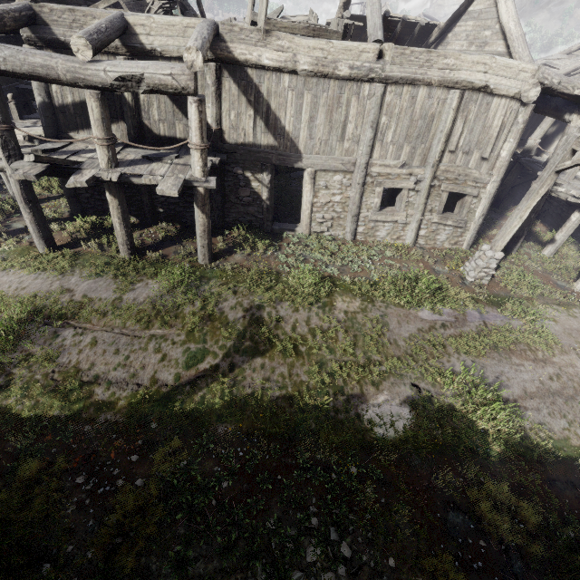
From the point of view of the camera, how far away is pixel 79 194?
9.91 m

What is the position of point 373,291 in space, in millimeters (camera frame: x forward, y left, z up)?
(9000, -2602, -42)

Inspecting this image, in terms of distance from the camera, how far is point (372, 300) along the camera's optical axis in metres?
8.76

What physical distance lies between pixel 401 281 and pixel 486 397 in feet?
12.5

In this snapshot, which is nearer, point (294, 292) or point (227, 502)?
point (227, 502)

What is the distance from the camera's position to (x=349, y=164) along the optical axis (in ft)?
31.7

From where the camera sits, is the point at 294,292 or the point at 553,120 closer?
the point at 294,292

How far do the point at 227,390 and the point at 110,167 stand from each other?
20.8ft

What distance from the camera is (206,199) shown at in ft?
26.4

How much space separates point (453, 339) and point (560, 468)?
3.23 m

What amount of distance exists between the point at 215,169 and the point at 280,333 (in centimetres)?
597

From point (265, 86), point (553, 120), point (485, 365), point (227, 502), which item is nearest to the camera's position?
point (227, 502)

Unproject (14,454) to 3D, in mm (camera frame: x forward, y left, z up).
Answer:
(5039, 4795, -2858)

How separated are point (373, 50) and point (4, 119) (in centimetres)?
940

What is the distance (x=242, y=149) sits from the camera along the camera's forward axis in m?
9.30

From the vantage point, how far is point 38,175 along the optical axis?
6766 millimetres

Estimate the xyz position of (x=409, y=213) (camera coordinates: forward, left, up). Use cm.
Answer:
(1084, -445, 286)

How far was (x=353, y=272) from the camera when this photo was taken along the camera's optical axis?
9922 millimetres

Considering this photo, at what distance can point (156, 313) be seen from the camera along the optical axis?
7.43 metres

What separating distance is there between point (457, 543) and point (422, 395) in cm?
253

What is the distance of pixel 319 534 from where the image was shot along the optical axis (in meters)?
4.71

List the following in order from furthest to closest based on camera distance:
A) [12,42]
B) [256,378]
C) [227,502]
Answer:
[12,42]
[256,378]
[227,502]

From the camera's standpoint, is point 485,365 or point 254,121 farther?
point 254,121
